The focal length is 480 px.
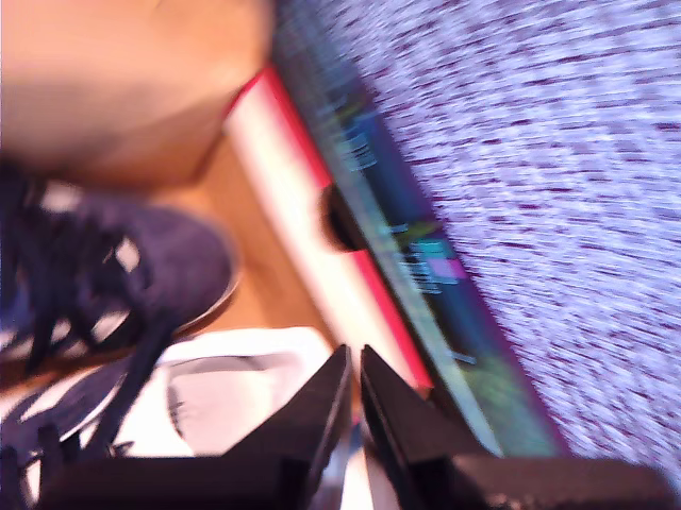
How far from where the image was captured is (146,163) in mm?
300

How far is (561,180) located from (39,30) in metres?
0.247

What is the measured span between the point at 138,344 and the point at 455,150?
0.186 meters

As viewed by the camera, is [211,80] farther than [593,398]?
Yes

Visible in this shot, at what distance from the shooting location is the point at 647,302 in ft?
0.669

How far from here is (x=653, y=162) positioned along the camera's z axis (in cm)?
19.0

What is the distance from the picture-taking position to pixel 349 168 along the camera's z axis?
0.893 feet

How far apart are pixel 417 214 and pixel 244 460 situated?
20.9cm

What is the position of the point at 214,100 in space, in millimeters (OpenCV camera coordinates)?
(-80, -93, 292)

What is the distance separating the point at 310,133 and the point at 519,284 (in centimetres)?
14.4

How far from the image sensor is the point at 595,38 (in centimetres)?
18.9

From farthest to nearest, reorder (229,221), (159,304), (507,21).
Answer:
(229,221) → (159,304) → (507,21)

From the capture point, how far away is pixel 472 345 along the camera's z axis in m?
0.256

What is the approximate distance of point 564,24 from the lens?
0.194 meters

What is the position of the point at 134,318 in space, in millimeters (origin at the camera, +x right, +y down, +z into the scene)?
(-106, 32, 242)

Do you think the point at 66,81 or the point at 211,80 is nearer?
the point at 66,81

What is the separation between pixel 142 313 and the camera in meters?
0.244

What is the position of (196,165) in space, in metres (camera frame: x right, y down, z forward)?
(-0.102, -0.061, 0.328)

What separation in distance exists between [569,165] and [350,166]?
11.3 cm

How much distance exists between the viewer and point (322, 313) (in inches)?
11.72

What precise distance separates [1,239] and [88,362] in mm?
79

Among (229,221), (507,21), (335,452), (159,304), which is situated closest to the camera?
(335,452)

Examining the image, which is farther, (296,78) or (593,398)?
(296,78)
